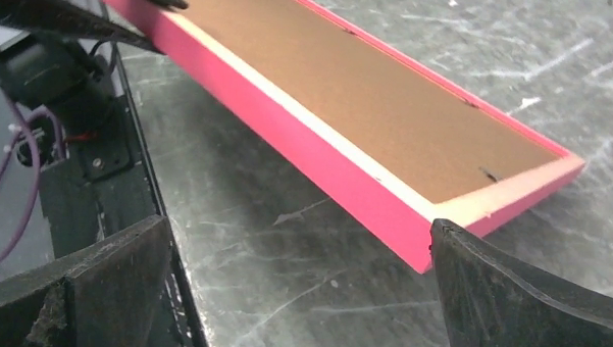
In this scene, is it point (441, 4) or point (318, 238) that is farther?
point (441, 4)

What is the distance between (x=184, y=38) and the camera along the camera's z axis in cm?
23.6

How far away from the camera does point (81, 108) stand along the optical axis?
0.517 metres

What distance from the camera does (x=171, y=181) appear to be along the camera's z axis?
513 mm

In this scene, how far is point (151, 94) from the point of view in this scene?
0.581 meters

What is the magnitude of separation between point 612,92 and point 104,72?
24.44 inches

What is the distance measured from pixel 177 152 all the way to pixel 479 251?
0.467 metres

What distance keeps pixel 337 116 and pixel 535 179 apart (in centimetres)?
13.2

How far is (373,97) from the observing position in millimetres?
300

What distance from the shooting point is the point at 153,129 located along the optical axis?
21.74 inches

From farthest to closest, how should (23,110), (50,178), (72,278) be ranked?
(23,110) > (50,178) > (72,278)

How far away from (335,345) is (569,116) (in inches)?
13.66

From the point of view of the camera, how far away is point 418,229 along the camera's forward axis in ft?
0.524

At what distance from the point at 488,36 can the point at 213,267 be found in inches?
16.75

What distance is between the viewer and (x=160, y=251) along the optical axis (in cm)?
14.2

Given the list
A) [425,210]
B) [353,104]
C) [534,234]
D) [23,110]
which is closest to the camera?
[425,210]

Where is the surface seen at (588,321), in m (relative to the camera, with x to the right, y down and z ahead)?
(0.042, 0.022, 0.064)

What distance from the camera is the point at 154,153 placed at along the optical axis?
53.5 centimetres

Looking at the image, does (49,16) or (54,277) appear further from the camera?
(49,16)

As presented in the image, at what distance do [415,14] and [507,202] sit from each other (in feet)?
1.425

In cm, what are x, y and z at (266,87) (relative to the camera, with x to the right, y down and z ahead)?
(-1.8, -4.0, 20.7)

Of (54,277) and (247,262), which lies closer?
(54,277)

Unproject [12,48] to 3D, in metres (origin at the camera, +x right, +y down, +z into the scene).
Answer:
(-0.285, -0.121, 0.430)
